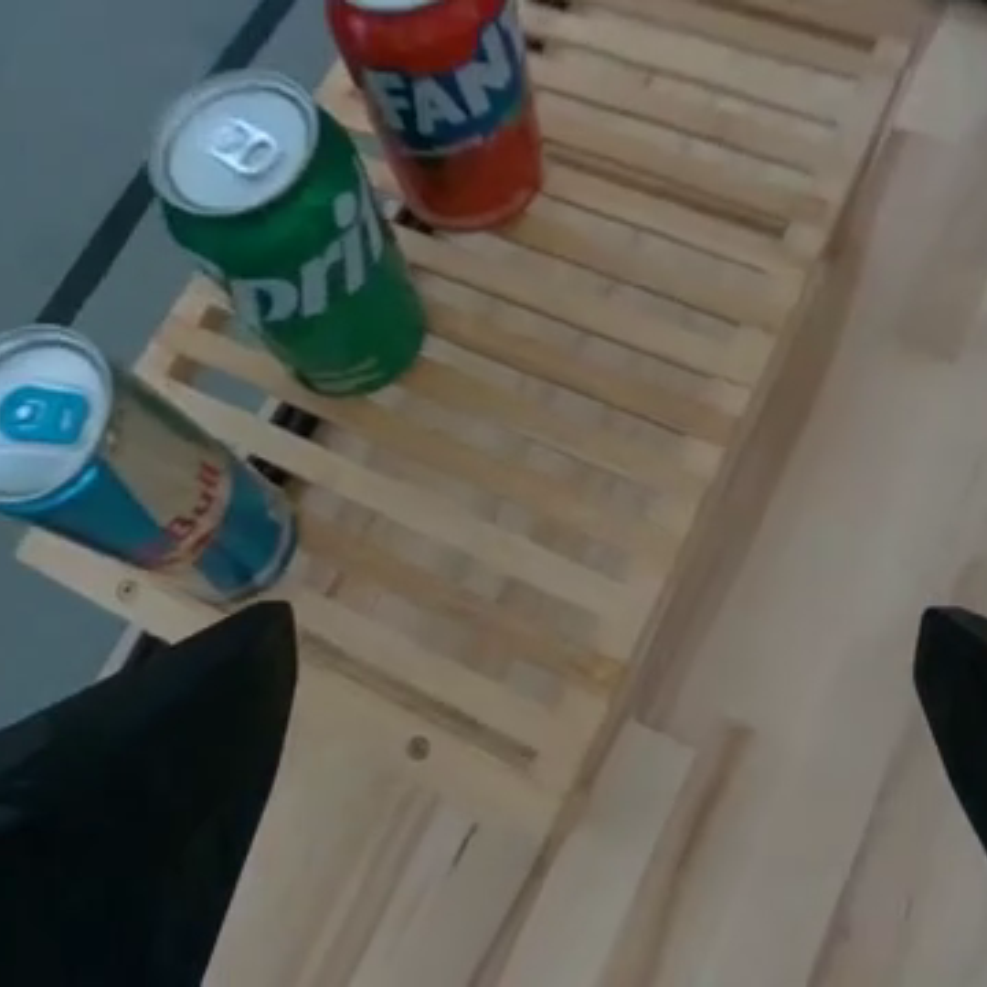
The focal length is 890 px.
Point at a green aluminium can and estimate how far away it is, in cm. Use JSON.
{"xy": [253, 168], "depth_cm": 26.6}
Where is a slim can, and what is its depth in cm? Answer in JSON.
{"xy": [69, 451], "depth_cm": 23.1}
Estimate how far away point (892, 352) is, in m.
0.53
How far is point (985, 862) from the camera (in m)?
0.44
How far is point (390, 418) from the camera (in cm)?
36.8
